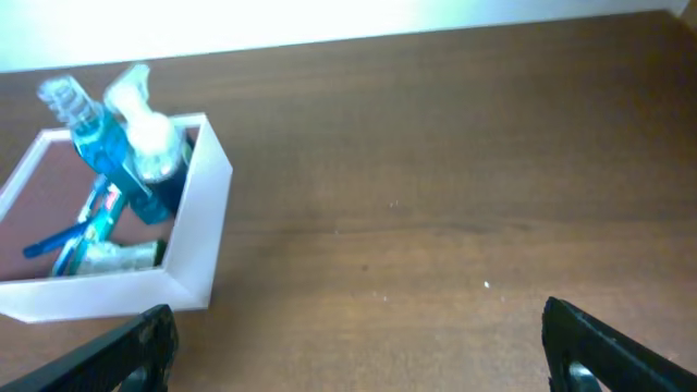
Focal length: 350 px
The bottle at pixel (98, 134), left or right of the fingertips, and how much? Something like 233 millimeters to the left.
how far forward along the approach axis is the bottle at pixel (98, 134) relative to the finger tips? Approx. 249 millimeters.
